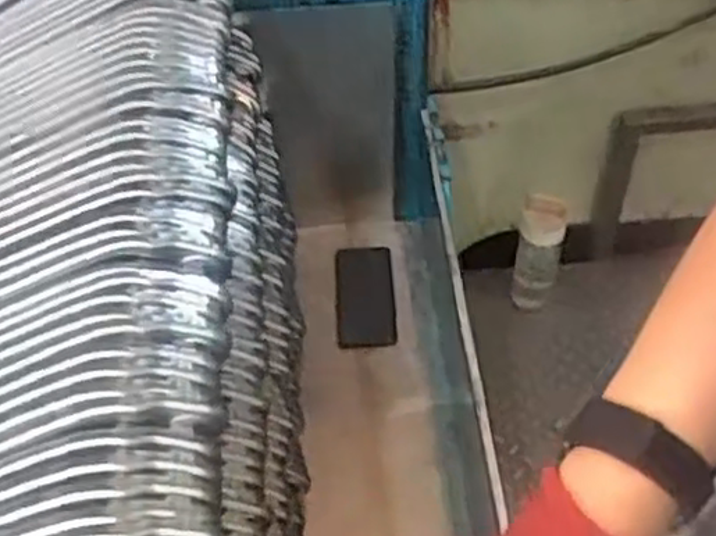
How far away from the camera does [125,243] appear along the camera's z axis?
0.60 meters

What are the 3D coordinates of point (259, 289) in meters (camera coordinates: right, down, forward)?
(-0.082, 0.018, 0.764)

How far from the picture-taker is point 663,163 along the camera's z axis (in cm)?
147.4

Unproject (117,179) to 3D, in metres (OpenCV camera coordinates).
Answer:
(-0.166, -0.061, 0.639)

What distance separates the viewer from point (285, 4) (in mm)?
982

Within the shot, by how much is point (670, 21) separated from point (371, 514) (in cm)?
78.7

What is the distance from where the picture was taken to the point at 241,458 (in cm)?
65.8

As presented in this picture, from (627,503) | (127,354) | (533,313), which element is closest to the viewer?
(627,503)

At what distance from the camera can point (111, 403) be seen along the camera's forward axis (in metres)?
0.53

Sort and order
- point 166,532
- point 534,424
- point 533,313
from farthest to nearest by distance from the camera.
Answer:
point 533,313
point 534,424
point 166,532

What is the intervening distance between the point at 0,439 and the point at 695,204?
1.29m

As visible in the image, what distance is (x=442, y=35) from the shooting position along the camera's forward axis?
1.24m

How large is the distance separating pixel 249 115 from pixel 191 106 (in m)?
0.21

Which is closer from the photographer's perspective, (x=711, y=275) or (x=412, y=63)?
(x=711, y=275)

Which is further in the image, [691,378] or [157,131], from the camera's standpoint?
[157,131]

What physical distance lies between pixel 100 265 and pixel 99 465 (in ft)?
0.47

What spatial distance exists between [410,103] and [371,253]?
0.20m

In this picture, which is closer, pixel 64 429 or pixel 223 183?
pixel 64 429

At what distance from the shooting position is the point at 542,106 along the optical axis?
134.1cm

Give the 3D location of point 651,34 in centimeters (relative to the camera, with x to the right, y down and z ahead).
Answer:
(41.1, -32.7, 125.5)

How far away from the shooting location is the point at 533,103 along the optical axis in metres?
1.34

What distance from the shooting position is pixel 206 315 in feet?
1.92

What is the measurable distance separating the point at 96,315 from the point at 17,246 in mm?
115
